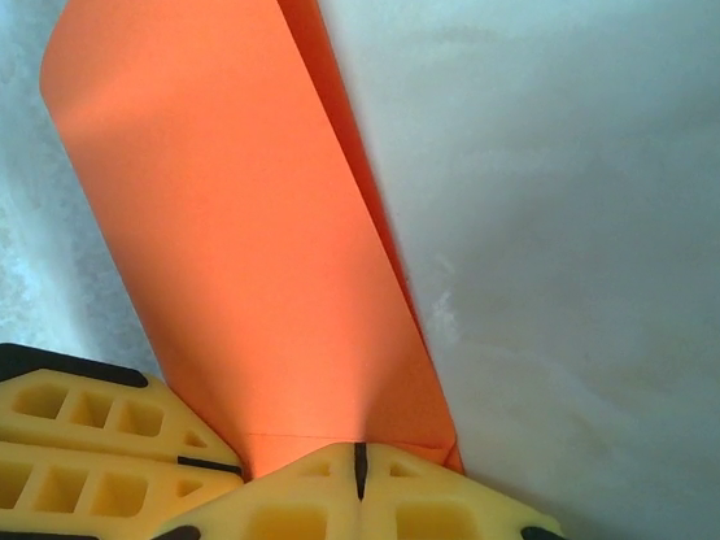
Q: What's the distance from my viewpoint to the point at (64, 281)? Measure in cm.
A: 19.6 centimeters
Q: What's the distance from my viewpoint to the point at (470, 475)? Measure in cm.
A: 7.9 centimeters
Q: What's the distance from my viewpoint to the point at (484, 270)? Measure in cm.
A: 6.8 centimeters
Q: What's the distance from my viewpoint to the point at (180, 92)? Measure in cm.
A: 10.1 centimeters
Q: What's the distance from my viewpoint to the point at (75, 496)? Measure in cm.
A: 10.9 centimeters
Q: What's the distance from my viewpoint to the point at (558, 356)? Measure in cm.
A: 6.4 centimeters
